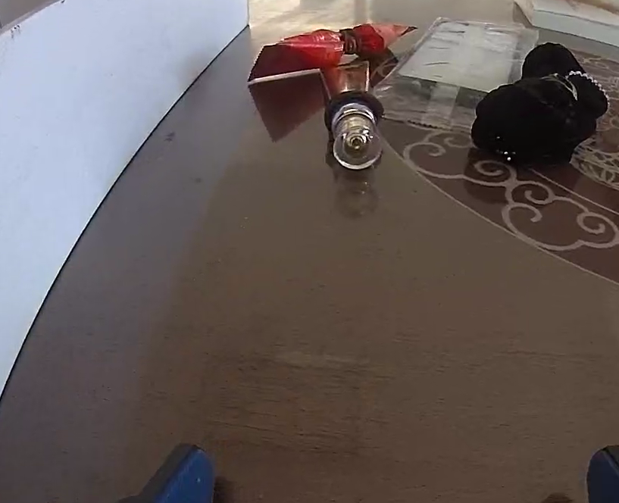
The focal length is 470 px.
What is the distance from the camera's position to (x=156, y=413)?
13.7 cm

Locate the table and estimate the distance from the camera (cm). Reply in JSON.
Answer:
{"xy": [408, 339], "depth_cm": 14.9}

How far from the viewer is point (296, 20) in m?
0.43

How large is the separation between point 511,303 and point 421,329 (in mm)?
36

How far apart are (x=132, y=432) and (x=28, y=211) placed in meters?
0.10

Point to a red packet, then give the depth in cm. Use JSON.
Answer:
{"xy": [325, 48], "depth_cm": 29.2}

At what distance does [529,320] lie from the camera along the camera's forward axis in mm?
149

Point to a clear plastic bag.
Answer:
[469,55]

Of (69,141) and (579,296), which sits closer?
(579,296)

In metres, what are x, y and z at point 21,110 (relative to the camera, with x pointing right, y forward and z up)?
(-0.114, 0.151, 0.058)

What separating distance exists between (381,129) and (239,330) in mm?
146

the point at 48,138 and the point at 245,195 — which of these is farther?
the point at 245,195

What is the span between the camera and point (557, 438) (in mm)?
116

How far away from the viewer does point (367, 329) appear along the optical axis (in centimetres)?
15.3

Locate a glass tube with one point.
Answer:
[355,139]

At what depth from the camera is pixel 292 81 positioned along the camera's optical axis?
30.8 centimetres

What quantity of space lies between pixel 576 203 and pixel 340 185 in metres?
0.11

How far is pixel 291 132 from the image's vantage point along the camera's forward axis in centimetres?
25.3

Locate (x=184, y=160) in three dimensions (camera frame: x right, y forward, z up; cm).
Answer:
(-6.8, 24.1, 4.9)

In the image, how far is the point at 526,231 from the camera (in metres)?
0.18

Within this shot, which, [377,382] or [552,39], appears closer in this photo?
[377,382]
